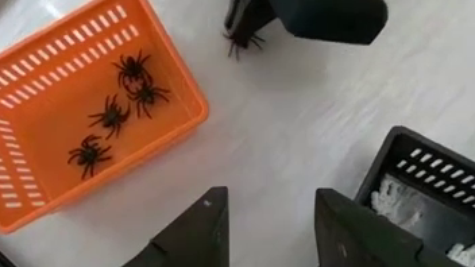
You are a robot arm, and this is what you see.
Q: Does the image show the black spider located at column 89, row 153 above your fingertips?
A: yes
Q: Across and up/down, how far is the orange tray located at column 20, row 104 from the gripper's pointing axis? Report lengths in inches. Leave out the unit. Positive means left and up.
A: 6.9, -1.6
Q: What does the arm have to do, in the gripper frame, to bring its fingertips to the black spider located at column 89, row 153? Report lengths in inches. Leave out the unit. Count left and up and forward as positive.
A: 4.7, -2.8, 8.1
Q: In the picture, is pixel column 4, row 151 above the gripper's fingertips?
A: yes
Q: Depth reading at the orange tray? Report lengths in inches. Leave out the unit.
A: 13.2
